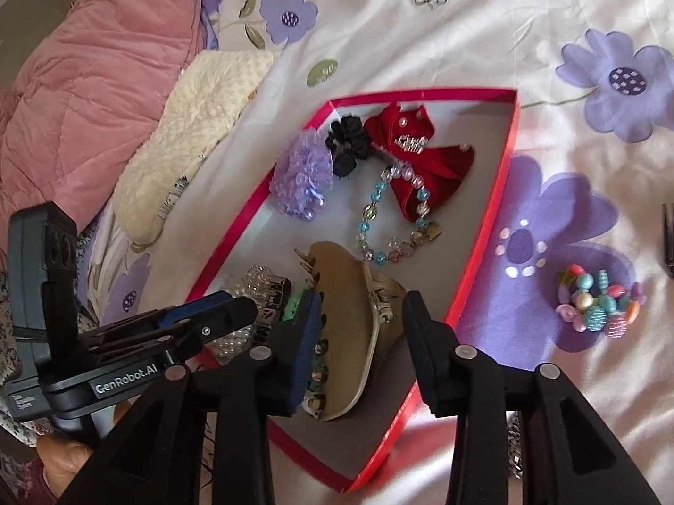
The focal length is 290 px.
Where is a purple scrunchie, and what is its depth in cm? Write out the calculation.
Pixel: (302, 179)
Edges: (290, 215), (318, 131)
Size in the image = sqrt((318 - 290)^2 + (215 - 131)^2) = 89 px
Real size ≈ 7.2 cm
Depth = focal length * real size / size in the image = 290 * 7.2 / 89 = 23.5 cm
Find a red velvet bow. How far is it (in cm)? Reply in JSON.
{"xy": [443, 166], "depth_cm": 19.7}
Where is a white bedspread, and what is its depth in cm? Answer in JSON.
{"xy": [587, 128], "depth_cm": 18.1}
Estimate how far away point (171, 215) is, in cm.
38.8
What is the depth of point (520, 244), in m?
0.156
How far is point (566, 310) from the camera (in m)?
0.124
